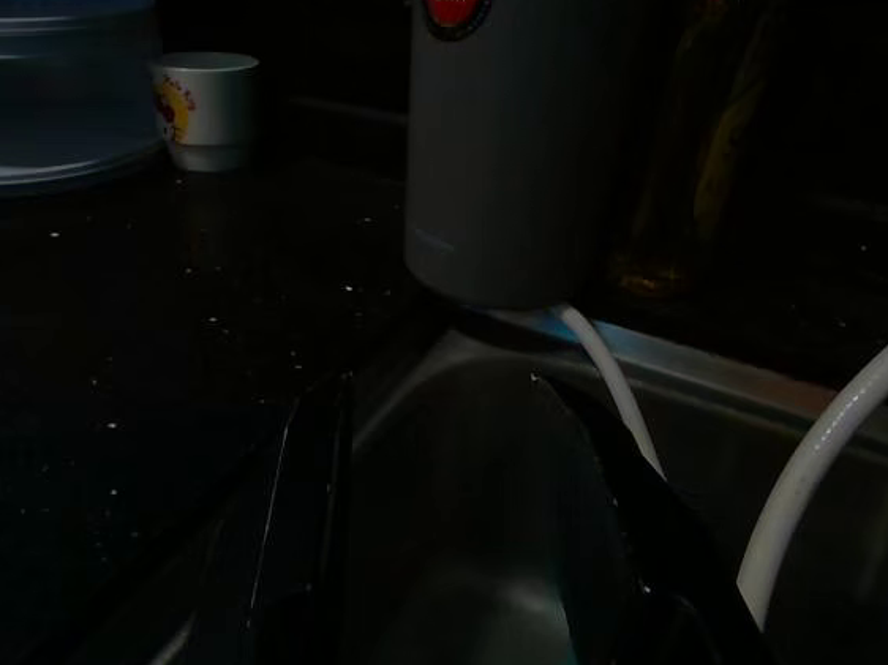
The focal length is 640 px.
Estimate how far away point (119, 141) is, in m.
0.493
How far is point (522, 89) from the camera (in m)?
0.284
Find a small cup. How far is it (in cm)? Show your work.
Pixel: (206, 98)
Edges: (157, 112), (255, 112)
Size in the image = 255 − 157 = 98 px
True size ≈ 7.4 cm
Depth = focal length × true size / size in the image = 640 × 7.4 / 98 = 48.3 cm
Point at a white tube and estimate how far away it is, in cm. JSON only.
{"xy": [872, 384], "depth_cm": 20.9}
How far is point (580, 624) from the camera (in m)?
0.077
